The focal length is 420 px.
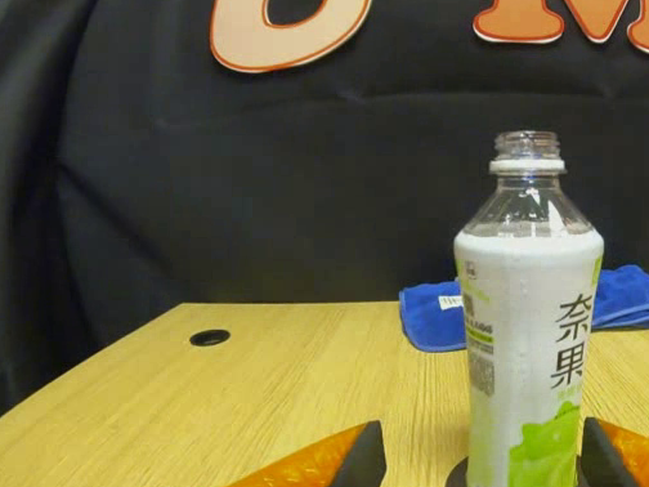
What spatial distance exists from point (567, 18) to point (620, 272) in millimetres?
433

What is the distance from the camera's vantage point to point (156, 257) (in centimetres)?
71.8

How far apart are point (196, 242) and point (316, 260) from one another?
21.8cm

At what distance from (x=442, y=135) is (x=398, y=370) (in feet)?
1.125

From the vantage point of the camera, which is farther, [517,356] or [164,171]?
[164,171]

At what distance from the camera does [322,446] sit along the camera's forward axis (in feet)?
0.427

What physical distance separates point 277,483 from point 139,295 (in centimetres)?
71.1

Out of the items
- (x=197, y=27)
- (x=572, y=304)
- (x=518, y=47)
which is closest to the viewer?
(x=572, y=304)

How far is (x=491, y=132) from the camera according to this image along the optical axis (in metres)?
0.493

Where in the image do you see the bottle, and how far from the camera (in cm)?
[528, 352], 13.4 cm

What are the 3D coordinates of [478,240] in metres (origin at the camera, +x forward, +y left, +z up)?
(0.142, -0.056, 0.002)

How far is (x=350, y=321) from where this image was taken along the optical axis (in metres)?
0.558

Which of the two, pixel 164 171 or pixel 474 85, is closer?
pixel 474 85

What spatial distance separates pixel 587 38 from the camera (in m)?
0.406

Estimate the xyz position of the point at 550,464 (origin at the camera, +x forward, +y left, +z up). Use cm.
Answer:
(14.2, -9.3, -11.7)

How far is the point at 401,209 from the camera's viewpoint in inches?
22.27

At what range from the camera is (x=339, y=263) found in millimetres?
619

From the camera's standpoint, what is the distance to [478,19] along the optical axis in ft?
1.473
